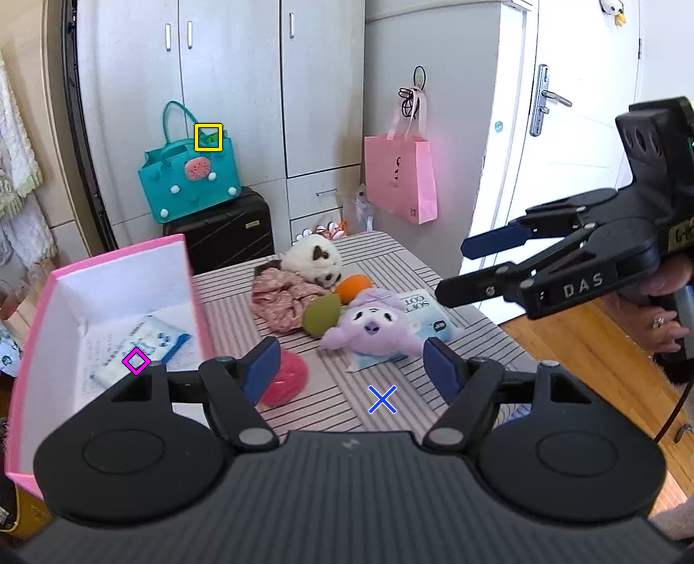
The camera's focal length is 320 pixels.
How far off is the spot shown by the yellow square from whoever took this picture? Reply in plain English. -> That's 95cm.
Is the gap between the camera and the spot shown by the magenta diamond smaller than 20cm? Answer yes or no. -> No.
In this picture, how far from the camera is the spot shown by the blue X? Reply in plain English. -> That's 32cm.
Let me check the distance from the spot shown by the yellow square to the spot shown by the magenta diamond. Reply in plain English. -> They're about 87cm apart.
